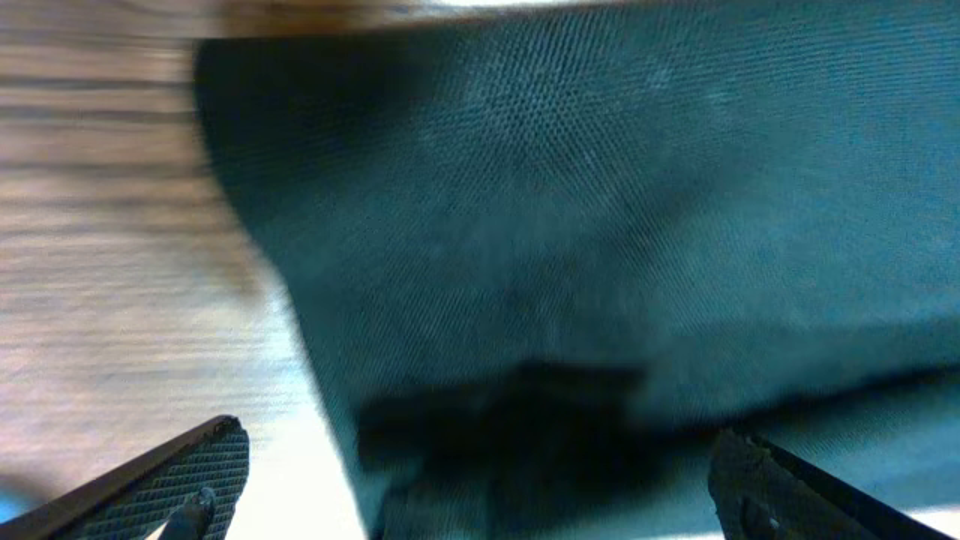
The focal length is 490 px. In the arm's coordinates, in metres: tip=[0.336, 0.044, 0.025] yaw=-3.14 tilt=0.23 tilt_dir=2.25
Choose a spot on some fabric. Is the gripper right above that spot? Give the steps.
Fabric: pixel (597, 210)
Spot straight below the gripper: (459, 331)
Gap right in the picture ≈ 0.030 m
Gap up in the picture ≈ 0.031 m
Picture right, in the arm's axes = (cos(yaw), sin(yaw)) = (cos(-3.14), sin(-3.14)) = (-1.000, -0.002)
Picture up, in the arm's axes = (-sin(yaw), cos(yaw)) = (0.002, -1.000)
Move = gap right × picture right + gap up × picture up = 0.030 × (-1.000, -0.002) + 0.031 × (0.002, -1.000) = (-0.030, -0.031) m
New position = tip + move = (0.336, 0.044) + (-0.030, -0.031) = (0.306, 0.013) m
Length of the move = √((-0.030)² + (-0.031)²) = 0.043 m
Lined up (within 0.02 m)? 0.043 ≥ 0.02, so no
